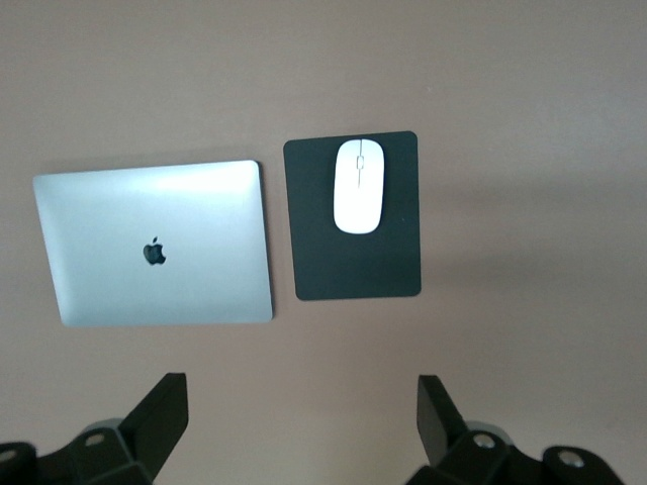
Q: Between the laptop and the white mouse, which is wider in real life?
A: laptop
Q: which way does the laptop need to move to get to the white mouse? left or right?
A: right
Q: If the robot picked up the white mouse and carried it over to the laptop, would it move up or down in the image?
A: down
